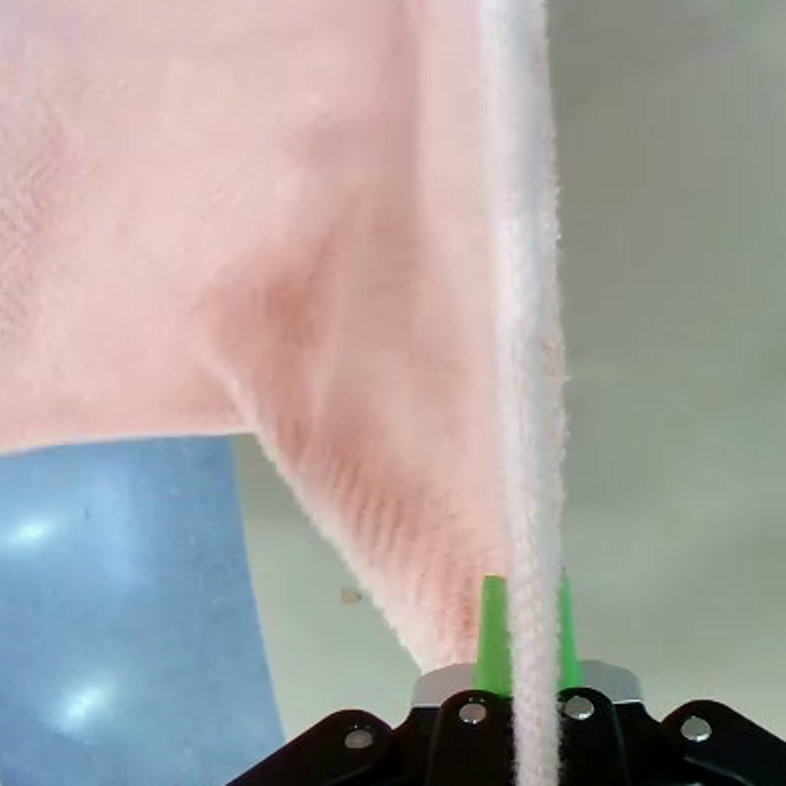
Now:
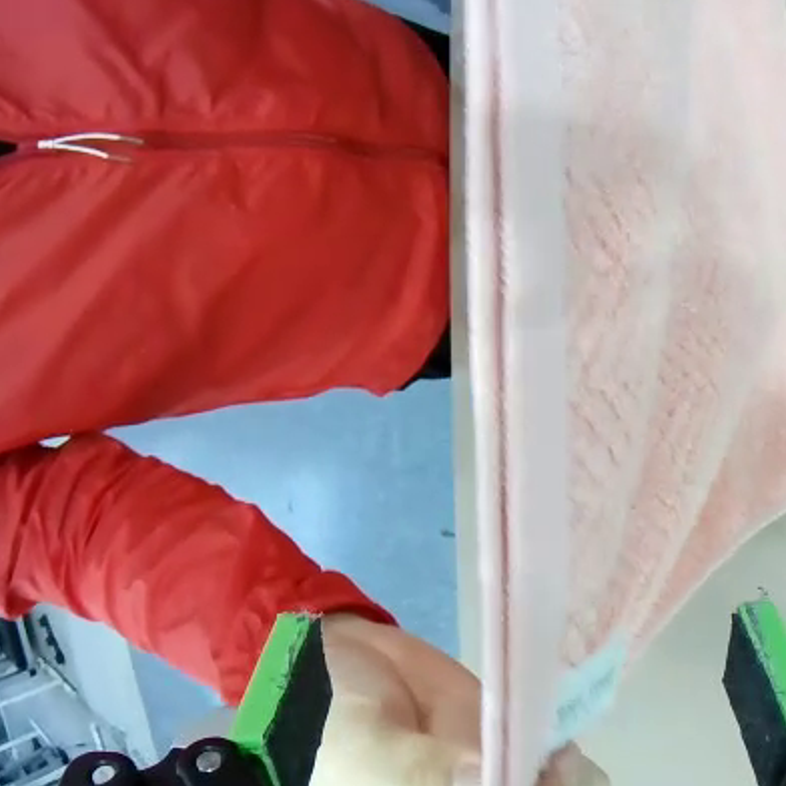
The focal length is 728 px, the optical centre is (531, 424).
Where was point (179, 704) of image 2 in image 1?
[13, 733]
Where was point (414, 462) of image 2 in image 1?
[207, 452]
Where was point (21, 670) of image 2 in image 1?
out of view
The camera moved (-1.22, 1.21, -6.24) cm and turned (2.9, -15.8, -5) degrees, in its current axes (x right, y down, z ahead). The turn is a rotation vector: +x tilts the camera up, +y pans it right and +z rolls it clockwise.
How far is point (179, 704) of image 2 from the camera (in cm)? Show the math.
Match in image 1: (13, 733)
Lens distortion: too large to triangulate
Depth: about 285.6 cm
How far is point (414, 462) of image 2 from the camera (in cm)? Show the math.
Match in image 1: (207, 452)
Lens distortion: too large to triangulate
Depth: about 189.6 cm
